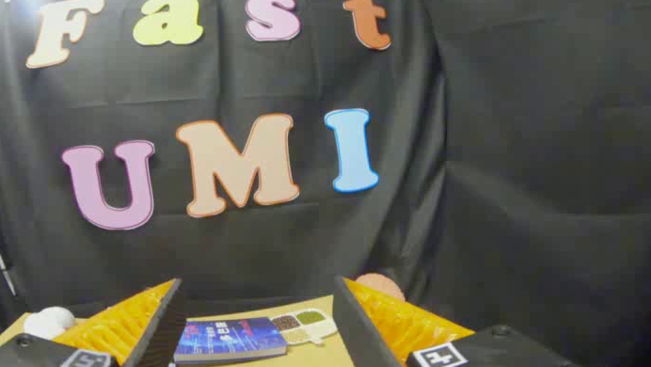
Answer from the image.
In camera coordinates, point column 280, row 58 has a depth of 92.8 centimeters.
In camera coordinates, point column 374, row 4 has a depth of 104.0 centimeters.
In camera coordinates, point column 211, row 274 has a depth of 86.9 centimeters.
